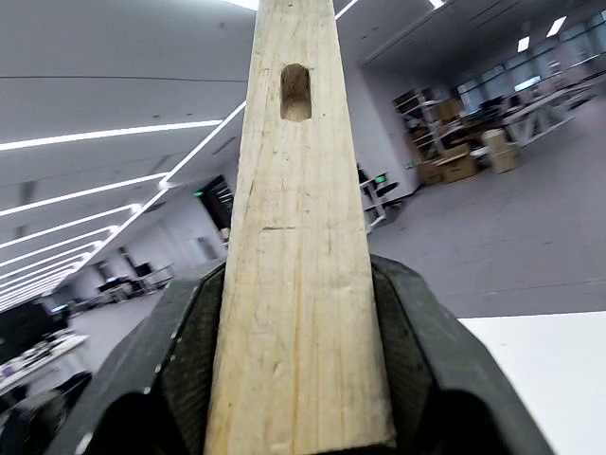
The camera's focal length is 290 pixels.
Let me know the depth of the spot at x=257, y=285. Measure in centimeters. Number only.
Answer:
7
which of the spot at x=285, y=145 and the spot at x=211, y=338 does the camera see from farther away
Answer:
spot at x=285, y=145
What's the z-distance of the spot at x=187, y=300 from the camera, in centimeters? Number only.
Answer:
6
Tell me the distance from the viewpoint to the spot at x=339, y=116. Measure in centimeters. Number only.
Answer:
10
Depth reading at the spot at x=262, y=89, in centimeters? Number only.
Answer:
10
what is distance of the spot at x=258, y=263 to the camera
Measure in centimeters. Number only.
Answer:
8
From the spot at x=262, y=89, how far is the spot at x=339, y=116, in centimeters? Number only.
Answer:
3
